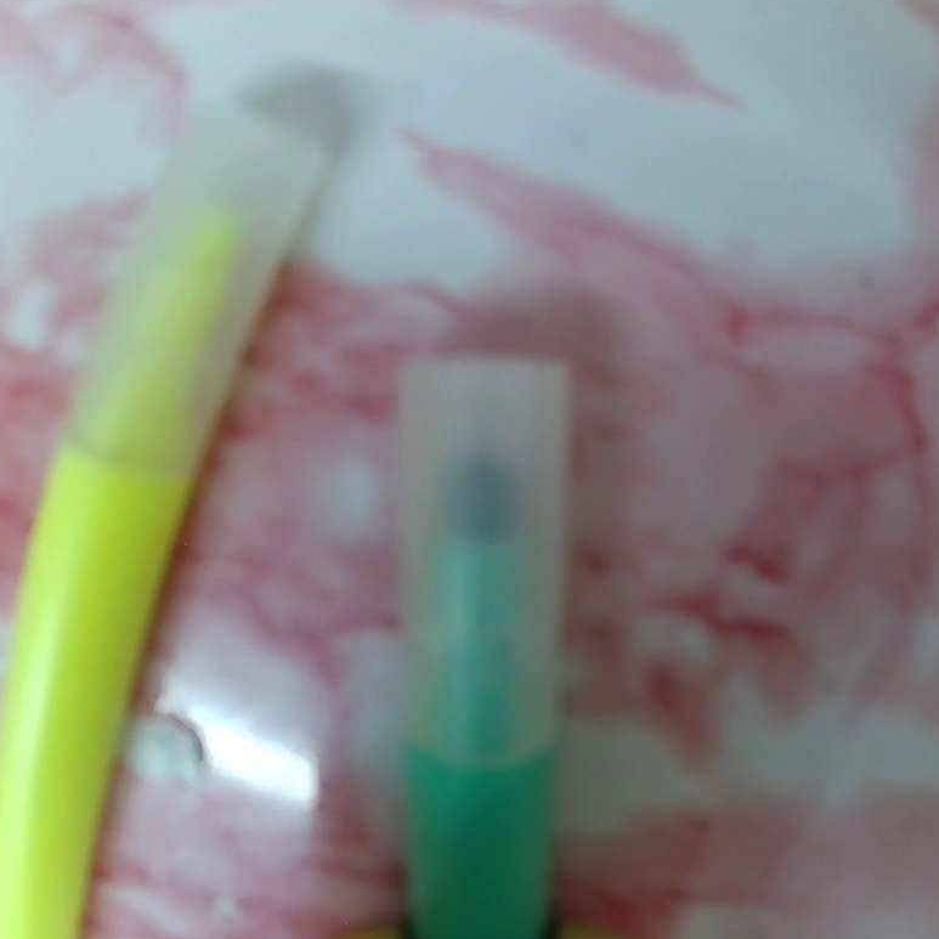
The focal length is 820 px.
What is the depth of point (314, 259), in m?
0.077
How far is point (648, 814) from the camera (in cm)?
8.7
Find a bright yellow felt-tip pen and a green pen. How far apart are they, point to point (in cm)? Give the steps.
Bright yellow felt-tip pen: at (239, 182), depth: about 7.2 cm
Green pen: at (482, 419), depth: about 6.7 cm
Gap in the image plane: about 3.6 cm
Depth gap = 7.2 - 6.7 = 0.5 cm
Straight-line distance = sqrt(gap in the image plane^2 + depth gap^2) = sqrt(3.6^2 + 0.5^2) = 3.6 cm
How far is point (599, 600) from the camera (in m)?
0.082
